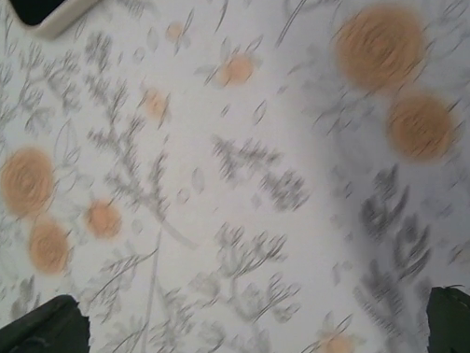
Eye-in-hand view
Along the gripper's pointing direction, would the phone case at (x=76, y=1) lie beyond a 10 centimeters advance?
Yes.

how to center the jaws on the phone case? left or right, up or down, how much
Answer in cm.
9.9 left; 6.3 up

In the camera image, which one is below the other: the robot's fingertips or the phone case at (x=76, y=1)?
The robot's fingertips.

